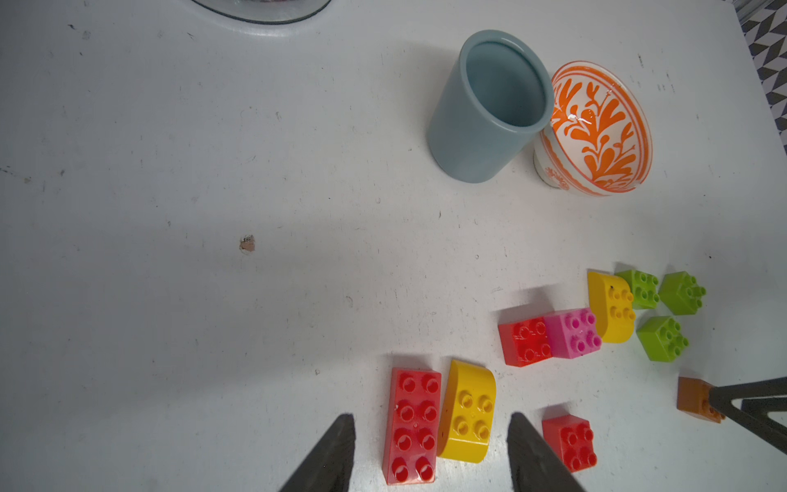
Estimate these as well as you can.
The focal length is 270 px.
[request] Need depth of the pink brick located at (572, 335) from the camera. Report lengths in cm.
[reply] 21cm
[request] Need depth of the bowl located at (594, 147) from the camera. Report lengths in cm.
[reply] 28cm
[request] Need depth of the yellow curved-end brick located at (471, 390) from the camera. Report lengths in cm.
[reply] 20cm
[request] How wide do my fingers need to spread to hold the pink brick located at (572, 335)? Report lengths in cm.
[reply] 4cm
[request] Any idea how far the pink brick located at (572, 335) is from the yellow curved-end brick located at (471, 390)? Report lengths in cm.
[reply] 9cm
